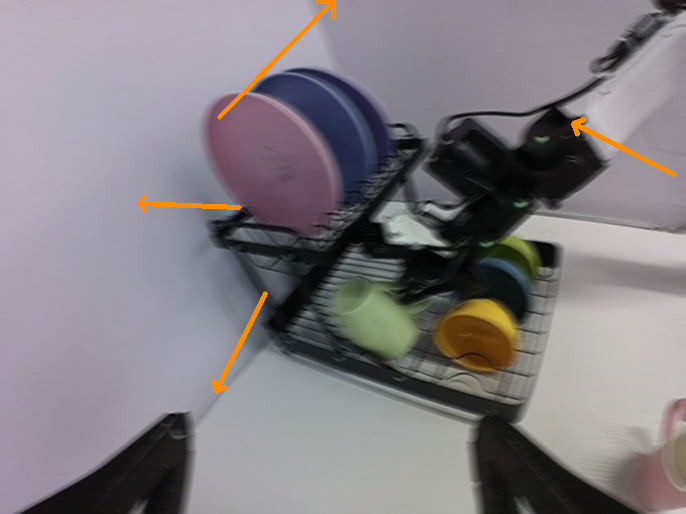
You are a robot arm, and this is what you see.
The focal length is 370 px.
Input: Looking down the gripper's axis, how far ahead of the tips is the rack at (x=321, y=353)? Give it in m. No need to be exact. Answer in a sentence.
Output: The gripper's remaining advance to be level with the rack at (x=321, y=353) is 0.34 metres.
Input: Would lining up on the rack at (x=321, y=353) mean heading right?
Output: No.
